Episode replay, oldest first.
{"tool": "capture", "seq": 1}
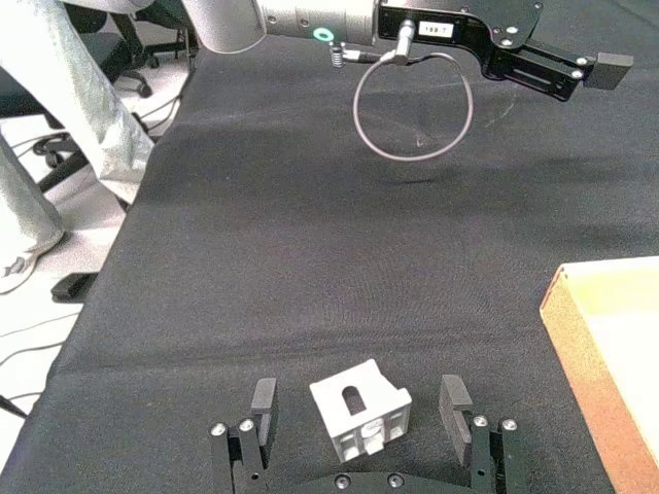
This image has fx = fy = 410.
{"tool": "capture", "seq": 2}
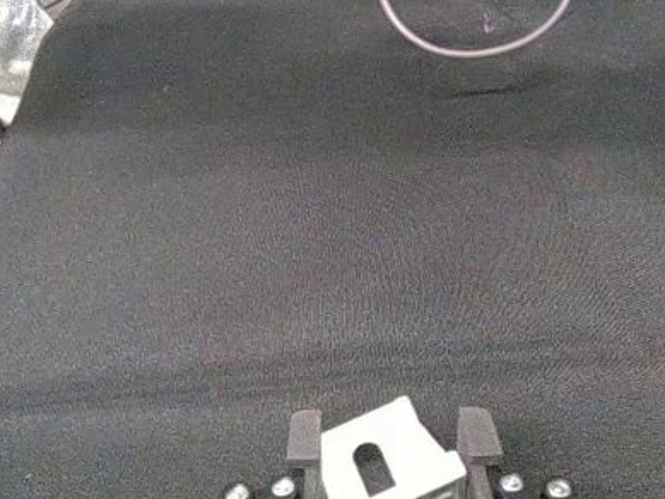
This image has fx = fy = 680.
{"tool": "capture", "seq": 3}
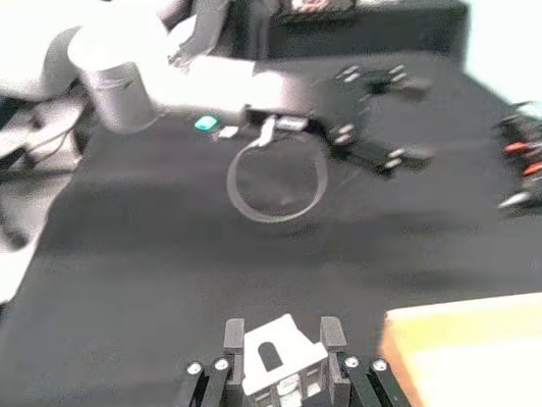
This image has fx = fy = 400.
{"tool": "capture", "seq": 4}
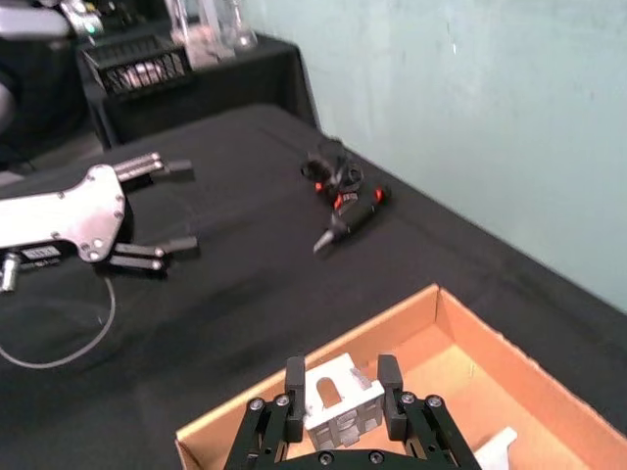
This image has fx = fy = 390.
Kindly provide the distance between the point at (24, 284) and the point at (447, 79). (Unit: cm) around 71.6 cm
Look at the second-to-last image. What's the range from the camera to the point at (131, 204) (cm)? around 40.7 cm
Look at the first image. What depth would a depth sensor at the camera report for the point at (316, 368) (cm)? around 21.7 cm
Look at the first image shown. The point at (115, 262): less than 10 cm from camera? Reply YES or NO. NO
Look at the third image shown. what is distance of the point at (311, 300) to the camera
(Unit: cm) around 31.6 cm
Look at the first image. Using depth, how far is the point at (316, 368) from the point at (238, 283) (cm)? around 8.0 cm
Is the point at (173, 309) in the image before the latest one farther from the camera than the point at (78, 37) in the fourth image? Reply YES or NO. NO
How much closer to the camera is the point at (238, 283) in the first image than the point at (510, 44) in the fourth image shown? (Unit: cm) 31.1 cm
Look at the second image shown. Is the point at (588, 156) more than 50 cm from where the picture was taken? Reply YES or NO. NO
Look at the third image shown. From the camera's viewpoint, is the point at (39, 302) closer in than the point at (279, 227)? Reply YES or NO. YES
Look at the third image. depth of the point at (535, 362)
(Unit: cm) around 27.4 cm
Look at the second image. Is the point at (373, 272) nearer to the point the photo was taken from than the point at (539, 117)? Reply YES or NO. YES
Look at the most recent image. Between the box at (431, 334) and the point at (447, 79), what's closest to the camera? the box at (431, 334)
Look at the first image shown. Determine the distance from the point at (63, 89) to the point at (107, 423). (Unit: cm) around 95.3 cm
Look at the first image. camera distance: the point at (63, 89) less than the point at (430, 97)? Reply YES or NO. NO
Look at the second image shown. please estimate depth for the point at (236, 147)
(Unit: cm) around 29.6 cm
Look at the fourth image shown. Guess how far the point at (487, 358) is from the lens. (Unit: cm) around 26.6 cm
